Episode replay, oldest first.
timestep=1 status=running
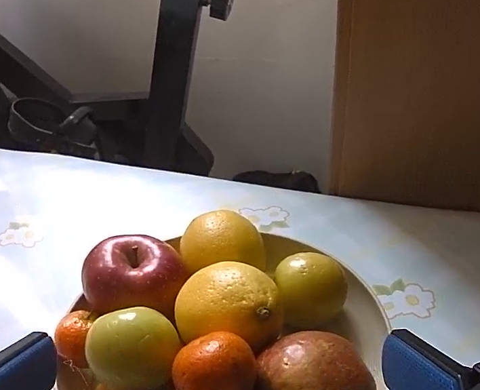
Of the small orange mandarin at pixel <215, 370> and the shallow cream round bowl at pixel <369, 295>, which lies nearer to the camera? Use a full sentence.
Of the two, the small orange mandarin at pixel <215, 370> and the shallow cream round bowl at pixel <369, 295>, the one nearest the camera is the small orange mandarin.
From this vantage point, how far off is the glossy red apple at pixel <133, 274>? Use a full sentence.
Measured from the camera, the glossy red apple at pixel <133, 274> is 28.0 cm away.
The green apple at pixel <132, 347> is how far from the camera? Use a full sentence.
The depth at the green apple at pixel <132, 347> is 22.7 cm.
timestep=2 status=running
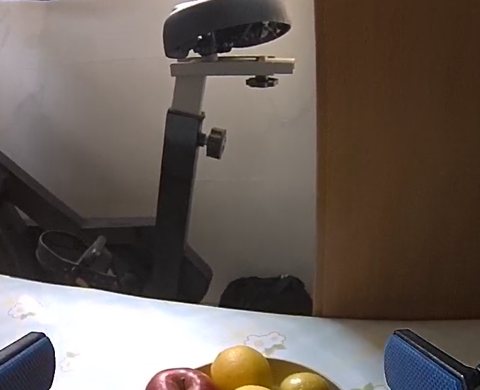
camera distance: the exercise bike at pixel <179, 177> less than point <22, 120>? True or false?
True.
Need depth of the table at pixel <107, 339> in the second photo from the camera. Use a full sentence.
Along the camera's viewing axis, the table at pixel <107, 339> in the second photo is 54.5 cm out.
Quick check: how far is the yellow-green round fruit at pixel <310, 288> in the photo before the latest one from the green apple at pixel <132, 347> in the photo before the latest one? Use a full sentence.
The segment joining the yellow-green round fruit at pixel <310, 288> in the photo before the latest one and the green apple at pixel <132, 347> in the photo before the latest one has a length of 11.2 cm.
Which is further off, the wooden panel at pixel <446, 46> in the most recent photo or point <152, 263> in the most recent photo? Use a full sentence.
Between the wooden panel at pixel <446, 46> in the most recent photo and point <152, 263> in the most recent photo, the greater distance from the camera belongs to point <152, 263> in the most recent photo.
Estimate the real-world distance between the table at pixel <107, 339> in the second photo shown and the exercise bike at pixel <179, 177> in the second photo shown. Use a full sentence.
Measured in 3D, the distance from the table at pixel <107, 339> in the second photo shown to the exercise bike at pixel <179, 177> in the second photo shown is 41.2 cm.
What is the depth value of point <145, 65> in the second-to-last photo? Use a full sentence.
Seen from the camera, point <145, 65> in the second-to-last photo lies at a depth of 111.0 cm.
